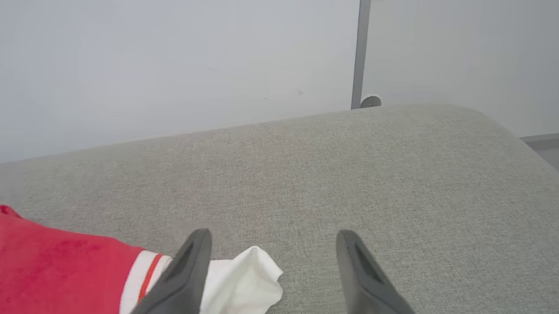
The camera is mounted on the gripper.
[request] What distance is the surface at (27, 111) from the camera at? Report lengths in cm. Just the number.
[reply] 51.2
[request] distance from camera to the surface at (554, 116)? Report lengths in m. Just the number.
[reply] 0.765
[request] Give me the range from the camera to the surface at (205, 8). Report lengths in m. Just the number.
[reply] 0.473
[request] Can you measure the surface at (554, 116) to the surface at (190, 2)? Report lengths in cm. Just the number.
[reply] 84.0
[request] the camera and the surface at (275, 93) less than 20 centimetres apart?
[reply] No
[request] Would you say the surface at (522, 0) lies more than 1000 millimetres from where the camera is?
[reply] No
